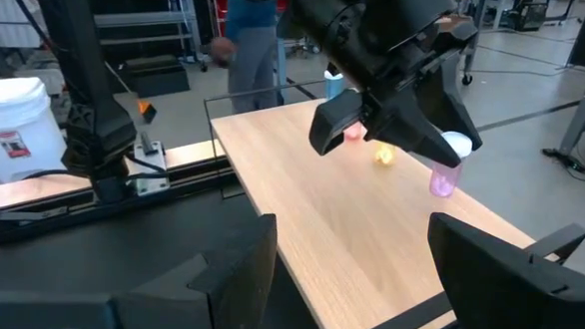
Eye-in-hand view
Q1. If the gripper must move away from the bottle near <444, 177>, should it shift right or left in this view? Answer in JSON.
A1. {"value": "left"}

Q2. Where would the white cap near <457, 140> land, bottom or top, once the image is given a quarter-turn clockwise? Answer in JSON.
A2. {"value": "bottom"}

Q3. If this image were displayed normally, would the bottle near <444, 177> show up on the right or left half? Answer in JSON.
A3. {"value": "right"}

